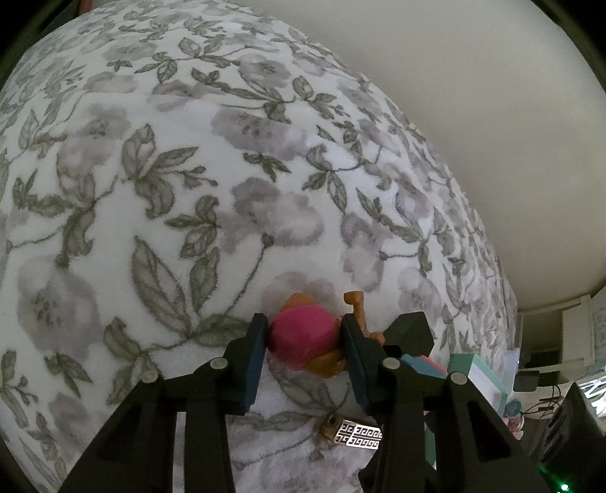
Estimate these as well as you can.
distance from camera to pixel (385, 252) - 20 centimetres
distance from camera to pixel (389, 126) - 27 centimetres
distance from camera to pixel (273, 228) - 15 centimetres
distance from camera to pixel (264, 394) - 12 centimetres
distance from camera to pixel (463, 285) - 26 centimetres
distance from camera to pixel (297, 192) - 17 centimetres
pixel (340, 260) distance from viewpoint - 17 centimetres
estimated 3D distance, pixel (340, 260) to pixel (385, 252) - 5 centimetres
